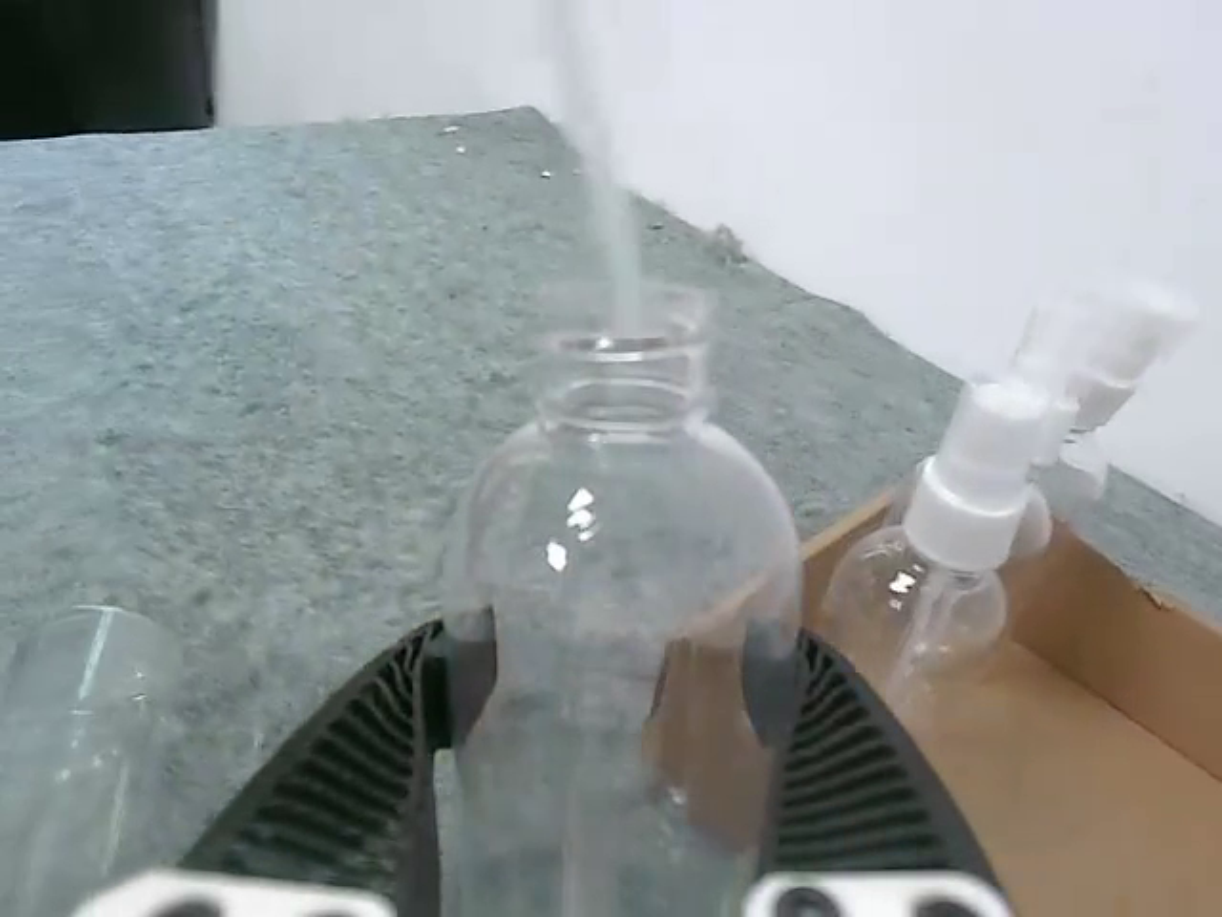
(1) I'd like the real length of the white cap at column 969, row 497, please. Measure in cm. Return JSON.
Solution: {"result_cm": 4.5}
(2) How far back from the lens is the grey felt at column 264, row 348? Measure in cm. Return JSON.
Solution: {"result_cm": 38.1}
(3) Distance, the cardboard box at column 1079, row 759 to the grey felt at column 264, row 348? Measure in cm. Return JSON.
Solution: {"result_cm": 34.6}
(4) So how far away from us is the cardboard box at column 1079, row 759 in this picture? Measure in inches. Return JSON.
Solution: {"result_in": 10.5}
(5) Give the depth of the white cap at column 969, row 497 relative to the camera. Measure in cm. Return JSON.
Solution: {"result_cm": 18.8}
